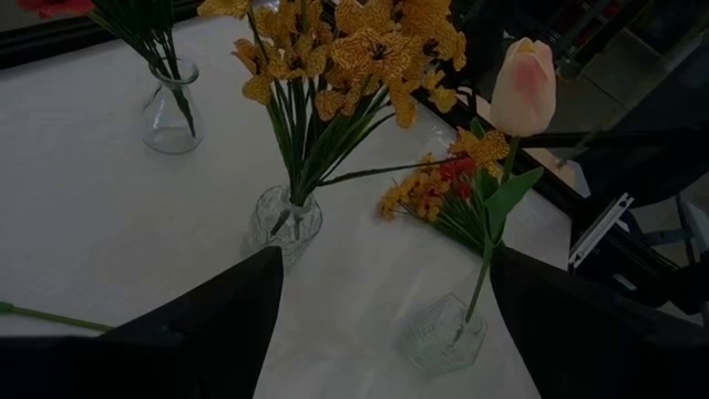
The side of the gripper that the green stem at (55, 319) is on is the left.
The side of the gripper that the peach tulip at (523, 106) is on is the right.
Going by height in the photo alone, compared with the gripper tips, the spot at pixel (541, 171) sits higher.
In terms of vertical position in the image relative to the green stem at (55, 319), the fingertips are further up.
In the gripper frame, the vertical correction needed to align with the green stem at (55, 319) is 13.0cm down.
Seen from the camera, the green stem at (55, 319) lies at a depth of 28.5cm.
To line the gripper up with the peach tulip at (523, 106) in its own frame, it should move 8.9cm right and 3.6cm up.
